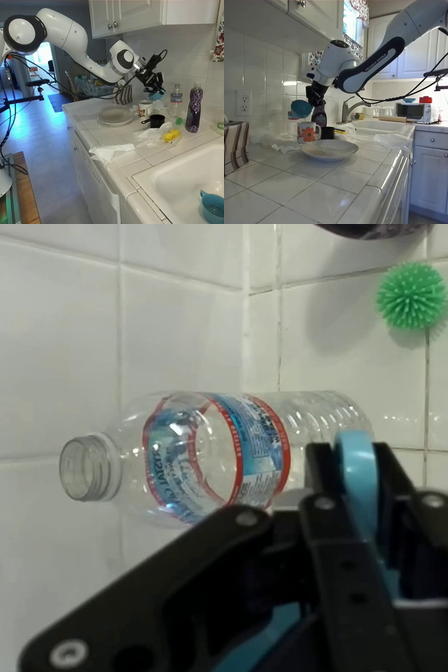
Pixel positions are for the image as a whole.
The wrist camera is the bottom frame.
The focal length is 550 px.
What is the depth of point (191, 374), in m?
0.377
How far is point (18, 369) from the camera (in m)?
0.287
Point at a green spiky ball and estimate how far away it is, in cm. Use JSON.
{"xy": [413, 296], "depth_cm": 30.3}
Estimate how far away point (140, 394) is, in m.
0.346
